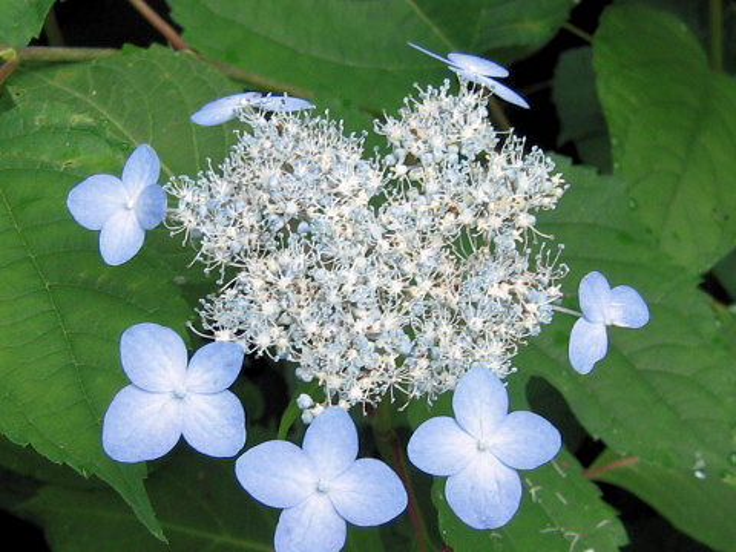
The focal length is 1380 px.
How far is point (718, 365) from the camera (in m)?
0.301
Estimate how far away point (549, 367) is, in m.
0.293
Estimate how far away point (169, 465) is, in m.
0.309
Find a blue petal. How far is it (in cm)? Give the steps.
Position in the image: (485, 492)
Edge pixels: (448, 500), (520, 485)
Apparent span = sqrt((520 - 448)^2 + (500 - 485)^2) = 74 px
Real span: about 1.2 cm
Distance from the camera = focal length * real span / apparent span = 1380 * 1.2 / 74 = 22.4 cm
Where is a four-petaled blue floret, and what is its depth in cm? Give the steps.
Position in the image: (483, 450)
Edge pixels: (480, 528), (485, 368)
Apparent span = sqrt((485 - 480)^2 + (528 - 368)^2) = 160 px
Real span: about 2.7 cm
Distance from the camera = focal length * real span / apparent span = 1380 * 2.7 / 160 = 23.3 cm
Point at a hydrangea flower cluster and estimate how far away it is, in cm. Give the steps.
Position in the image: (376, 244)
Edge pixels: (170, 226), (563, 266)
Apparent span = sqrt((563 - 170)^2 + (266 - 226)^2) = 395 px
Real span: about 7.1 cm
Distance from the camera = focal length * real span / apparent span = 1380 * 7.1 / 395 = 24.8 cm
